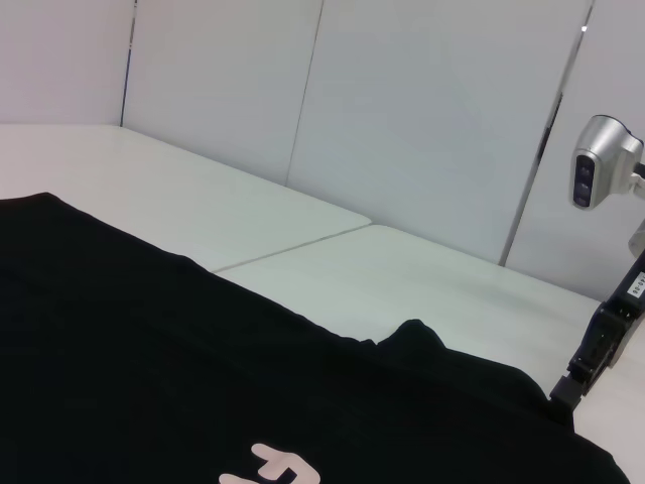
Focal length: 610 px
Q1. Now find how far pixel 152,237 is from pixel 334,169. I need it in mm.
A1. 399 mm

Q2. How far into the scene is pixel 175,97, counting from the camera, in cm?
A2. 115 cm

